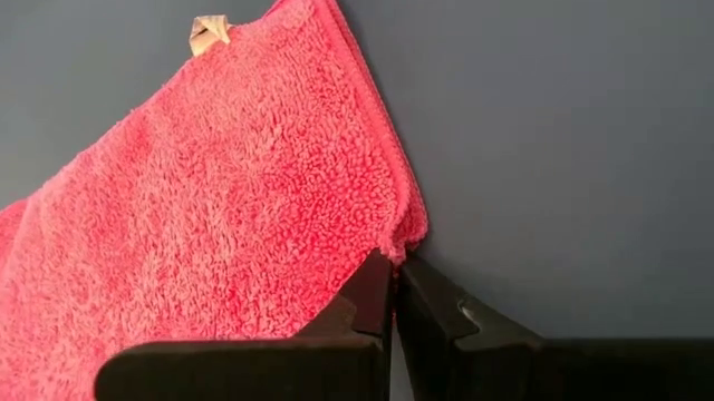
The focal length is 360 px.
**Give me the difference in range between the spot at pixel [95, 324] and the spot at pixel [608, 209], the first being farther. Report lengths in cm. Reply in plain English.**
Along the depth axis, the spot at pixel [95, 324] lies beyond the spot at pixel [608, 209] by 6.5 centimeters.

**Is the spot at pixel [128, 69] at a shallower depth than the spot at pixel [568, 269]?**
No.

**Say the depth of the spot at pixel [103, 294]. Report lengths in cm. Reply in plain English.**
In camera coordinates, the spot at pixel [103, 294] has a depth of 14.7 centimeters.

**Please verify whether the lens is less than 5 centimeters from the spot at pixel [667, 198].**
No.

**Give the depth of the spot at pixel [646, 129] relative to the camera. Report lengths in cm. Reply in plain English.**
The distance between the lens and the spot at pixel [646, 129] is 8.0 centimeters.

